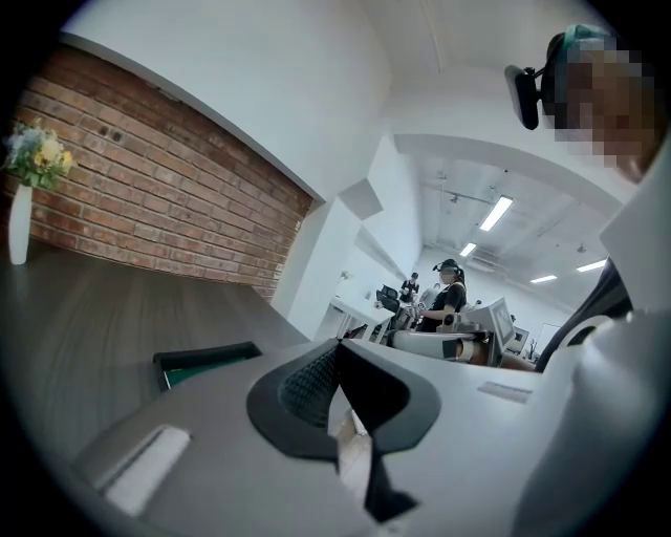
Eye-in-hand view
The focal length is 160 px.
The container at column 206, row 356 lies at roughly 0.22 metres from the camera.
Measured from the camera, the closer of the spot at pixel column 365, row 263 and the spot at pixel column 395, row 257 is the spot at pixel column 365, row 263.
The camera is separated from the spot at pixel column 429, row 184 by 2.45 metres.
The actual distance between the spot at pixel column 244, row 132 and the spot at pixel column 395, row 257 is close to 2.60 metres.
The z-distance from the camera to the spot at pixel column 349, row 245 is 1.26 metres.
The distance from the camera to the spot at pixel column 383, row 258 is 2.57 metres.
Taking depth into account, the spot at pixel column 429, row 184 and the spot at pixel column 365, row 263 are 1.99 metres apart.
